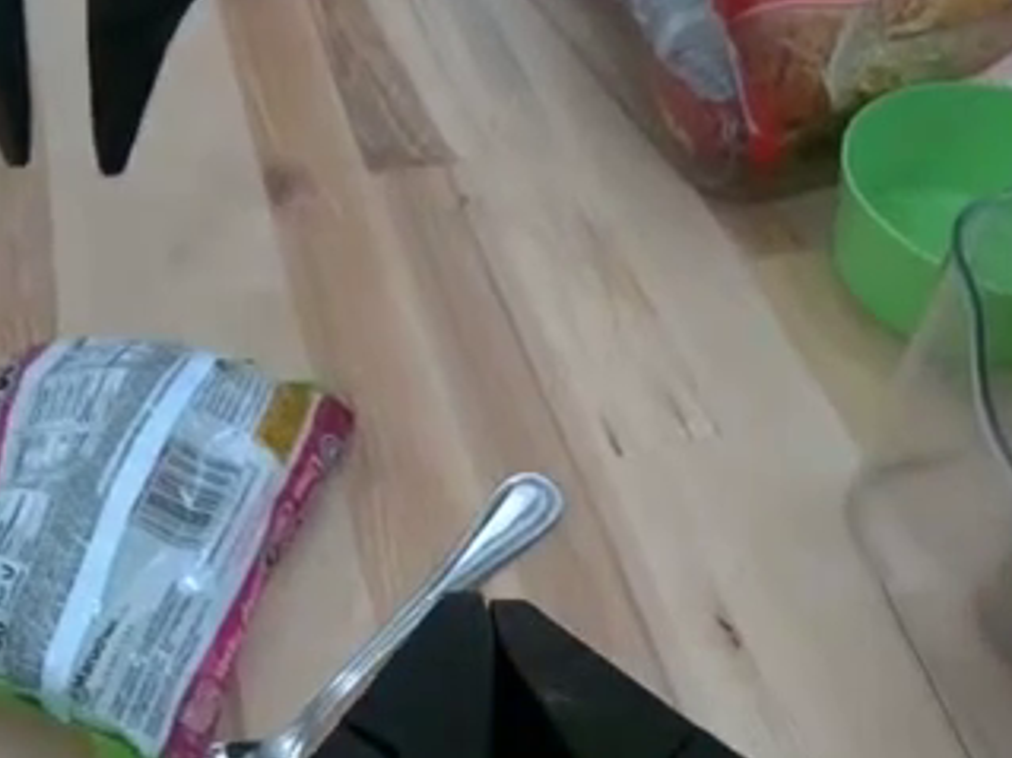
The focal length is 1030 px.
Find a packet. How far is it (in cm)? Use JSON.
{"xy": [65, 588], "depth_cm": 27.2}
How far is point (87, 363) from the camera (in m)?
0.32
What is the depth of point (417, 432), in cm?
35.5
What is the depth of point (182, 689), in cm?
27.2
